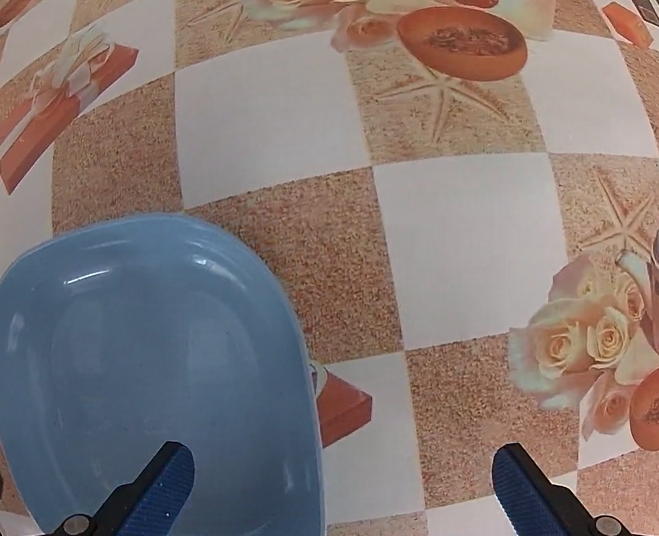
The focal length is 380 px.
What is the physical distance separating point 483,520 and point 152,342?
203mm

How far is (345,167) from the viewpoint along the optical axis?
0.568 feet

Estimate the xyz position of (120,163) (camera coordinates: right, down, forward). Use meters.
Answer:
(-0.116, -0.064, 0.186)

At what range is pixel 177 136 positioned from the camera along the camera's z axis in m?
0.18

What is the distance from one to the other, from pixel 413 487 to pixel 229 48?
252mm

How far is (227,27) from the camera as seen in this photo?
17.9cm

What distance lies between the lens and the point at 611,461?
0.508ft

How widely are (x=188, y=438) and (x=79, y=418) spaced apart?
79 millimetres

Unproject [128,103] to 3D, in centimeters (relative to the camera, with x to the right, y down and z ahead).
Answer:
(-11.5, -10.2, 18.6)

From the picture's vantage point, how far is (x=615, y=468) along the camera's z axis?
0.15 metres

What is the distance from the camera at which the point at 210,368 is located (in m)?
0.17

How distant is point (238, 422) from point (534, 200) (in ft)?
0.60

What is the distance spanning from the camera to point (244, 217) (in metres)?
0.18

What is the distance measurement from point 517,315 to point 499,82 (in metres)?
0.12

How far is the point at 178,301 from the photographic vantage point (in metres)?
0.17

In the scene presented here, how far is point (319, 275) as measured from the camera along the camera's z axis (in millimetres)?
173

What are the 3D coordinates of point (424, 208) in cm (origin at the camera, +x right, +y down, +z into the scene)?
(4.2, -2.8, 16.8)

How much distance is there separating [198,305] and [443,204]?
0.12 metres
